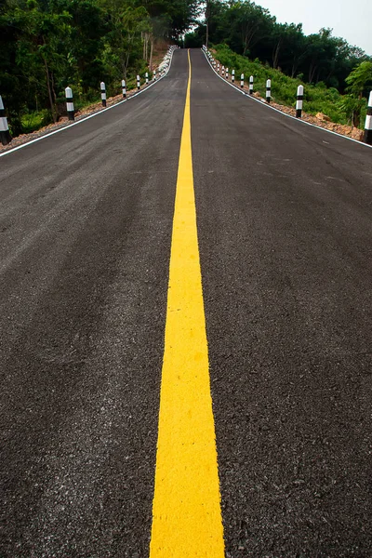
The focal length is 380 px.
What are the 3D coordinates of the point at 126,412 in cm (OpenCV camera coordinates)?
(-19, 43, 122)

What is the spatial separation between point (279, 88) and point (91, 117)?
22809mm

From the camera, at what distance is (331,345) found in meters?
1.52

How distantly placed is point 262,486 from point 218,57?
54.6 m

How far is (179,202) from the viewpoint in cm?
319

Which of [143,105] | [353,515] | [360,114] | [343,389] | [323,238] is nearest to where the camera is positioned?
[353,515]

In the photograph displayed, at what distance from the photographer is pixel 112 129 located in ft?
25.7

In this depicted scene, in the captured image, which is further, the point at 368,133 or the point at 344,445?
the point at 368,133

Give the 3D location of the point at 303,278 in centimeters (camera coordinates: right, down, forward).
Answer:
(62, 0, 203)

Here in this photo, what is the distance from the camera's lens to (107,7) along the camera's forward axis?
3033 centimetres

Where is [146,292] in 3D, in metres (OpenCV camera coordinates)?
(-0.19, 0.07, 1.88)

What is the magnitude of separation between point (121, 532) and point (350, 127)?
36.9 feet

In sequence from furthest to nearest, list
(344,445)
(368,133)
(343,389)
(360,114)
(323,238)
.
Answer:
(360,114)
(368,133)
(323,238)
(343,389)
(344,445)

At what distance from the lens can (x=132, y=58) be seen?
33.0m

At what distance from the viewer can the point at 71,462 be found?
1.07m

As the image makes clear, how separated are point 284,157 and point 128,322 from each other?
4.15 meters

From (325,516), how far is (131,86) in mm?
31368

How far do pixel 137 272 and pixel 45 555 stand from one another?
4.57 feet

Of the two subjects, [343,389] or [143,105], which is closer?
[343,389]

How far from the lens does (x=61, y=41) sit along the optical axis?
21.8m

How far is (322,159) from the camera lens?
5.17 m

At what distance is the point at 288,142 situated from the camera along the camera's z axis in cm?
630

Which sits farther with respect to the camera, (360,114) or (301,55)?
(301,55)
